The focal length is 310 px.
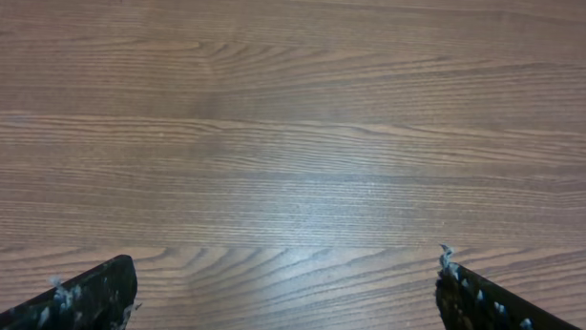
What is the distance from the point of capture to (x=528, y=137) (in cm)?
43.8

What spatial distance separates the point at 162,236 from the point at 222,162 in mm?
109

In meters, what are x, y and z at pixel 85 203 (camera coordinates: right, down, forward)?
(-0.239, 0.045, 0.352)

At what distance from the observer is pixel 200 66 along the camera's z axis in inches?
16.82

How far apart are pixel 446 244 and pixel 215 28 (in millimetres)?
429

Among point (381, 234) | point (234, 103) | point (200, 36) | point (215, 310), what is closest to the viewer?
point (215, 310)

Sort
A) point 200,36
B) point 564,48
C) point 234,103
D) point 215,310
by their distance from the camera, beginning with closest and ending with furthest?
point 215,310 < point 234,103 < point 200,36 < point 564,48

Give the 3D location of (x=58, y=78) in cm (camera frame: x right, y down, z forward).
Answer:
(-30.8, -11.3, 40.1)

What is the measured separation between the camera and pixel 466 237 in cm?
38.1

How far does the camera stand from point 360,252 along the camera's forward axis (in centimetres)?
36.4

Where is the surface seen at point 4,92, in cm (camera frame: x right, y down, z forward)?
(-36.7, -9.3, 38.8)

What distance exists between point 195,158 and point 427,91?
336mm

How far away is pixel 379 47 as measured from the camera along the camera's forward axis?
1.531ft

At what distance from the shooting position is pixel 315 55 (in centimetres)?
45.1

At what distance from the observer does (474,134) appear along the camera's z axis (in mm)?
431

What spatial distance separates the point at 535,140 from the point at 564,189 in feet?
0.242

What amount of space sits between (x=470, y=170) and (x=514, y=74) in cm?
18.9

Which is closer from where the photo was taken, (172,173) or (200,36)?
(172,173)

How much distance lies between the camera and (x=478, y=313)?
7.6 centimetres

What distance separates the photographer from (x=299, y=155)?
0.396 metres

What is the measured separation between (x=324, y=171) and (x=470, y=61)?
0.296m

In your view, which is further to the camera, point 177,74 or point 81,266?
point 177,74

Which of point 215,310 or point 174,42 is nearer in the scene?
point 215,310
